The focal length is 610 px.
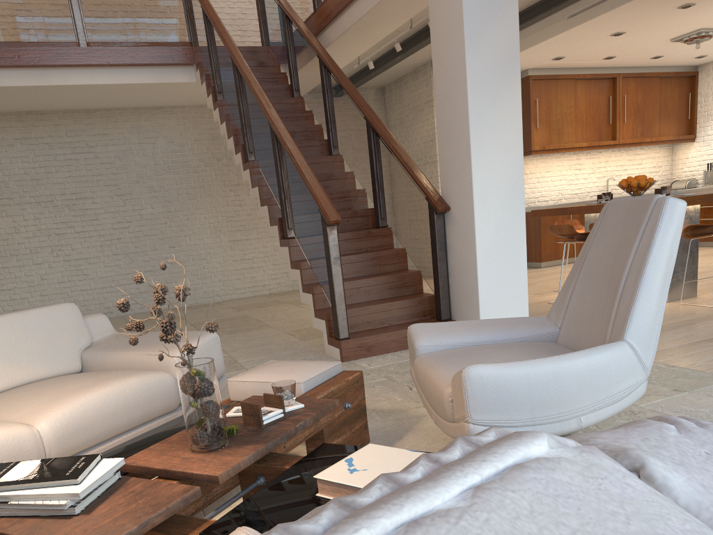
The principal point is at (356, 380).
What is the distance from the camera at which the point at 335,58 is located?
712 cm

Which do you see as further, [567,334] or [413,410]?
[413,410]

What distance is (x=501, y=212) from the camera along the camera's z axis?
4442mm

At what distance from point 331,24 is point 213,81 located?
4.69 feet

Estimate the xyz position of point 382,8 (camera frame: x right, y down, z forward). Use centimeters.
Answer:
(24, -342, 558)

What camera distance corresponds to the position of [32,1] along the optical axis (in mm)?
6705

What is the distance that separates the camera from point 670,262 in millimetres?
2177

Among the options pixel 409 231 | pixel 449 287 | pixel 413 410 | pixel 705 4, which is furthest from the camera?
pixel 705 4

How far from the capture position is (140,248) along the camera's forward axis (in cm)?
895

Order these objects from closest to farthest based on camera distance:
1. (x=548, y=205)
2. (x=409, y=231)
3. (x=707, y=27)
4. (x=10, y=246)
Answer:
(x=409, y=231) < (x=707, y=27) < (x=10, y=246) < (x=548, y=205)

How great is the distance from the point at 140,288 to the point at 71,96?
2657mm

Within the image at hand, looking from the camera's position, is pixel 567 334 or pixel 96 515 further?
pixel 567 334

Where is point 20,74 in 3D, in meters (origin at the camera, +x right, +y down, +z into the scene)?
(-3.77, -3.44, 6.82)

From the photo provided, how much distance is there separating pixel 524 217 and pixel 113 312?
6.60 meters

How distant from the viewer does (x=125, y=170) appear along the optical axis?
868 centimetres

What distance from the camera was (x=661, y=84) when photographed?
9646mm

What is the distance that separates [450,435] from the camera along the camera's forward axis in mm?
2229

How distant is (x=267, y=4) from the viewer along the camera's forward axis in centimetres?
737

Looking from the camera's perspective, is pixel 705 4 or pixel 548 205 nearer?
pixel 705 4

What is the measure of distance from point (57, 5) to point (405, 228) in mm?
5010

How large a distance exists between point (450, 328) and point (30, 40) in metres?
6.70

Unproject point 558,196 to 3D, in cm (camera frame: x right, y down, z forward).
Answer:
(324, -296, 977)

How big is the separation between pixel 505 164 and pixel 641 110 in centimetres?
675
